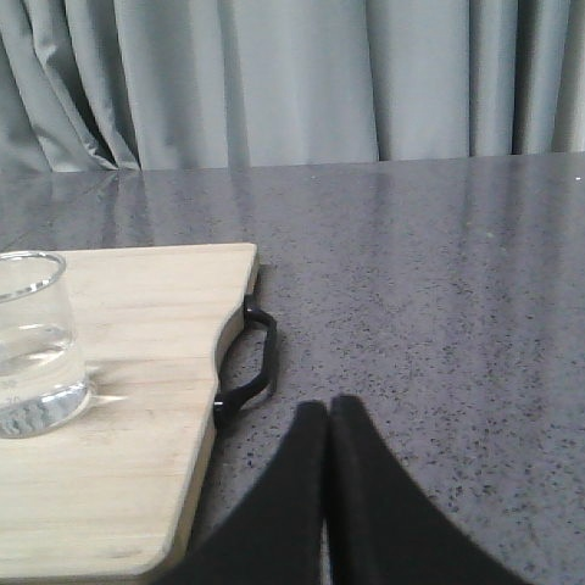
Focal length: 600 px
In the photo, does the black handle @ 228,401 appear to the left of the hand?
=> yes
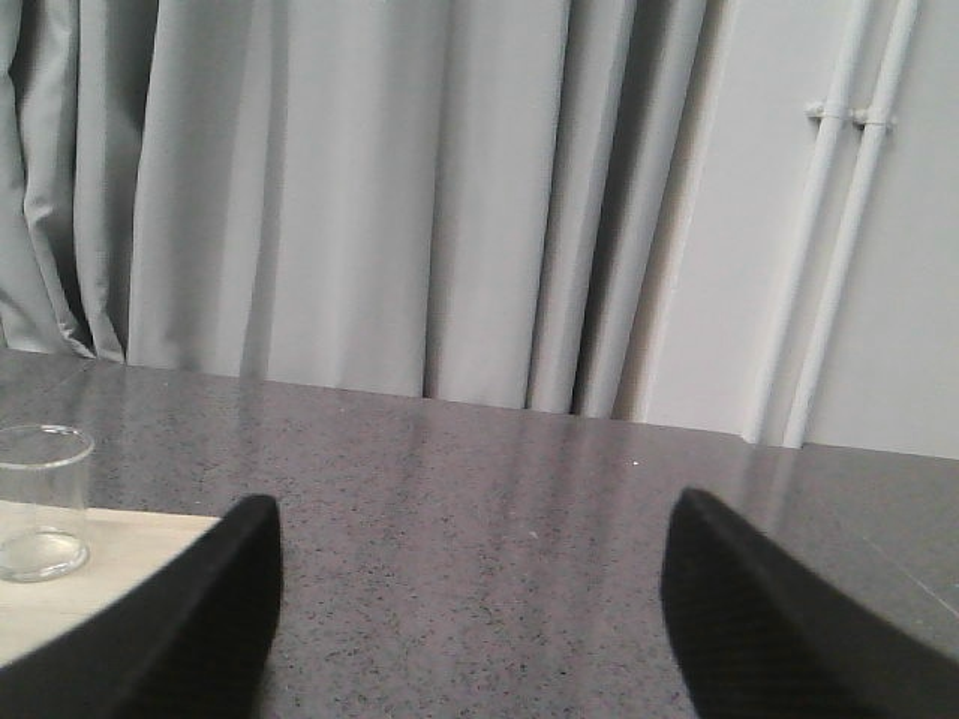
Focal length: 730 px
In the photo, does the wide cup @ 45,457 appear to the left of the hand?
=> yes
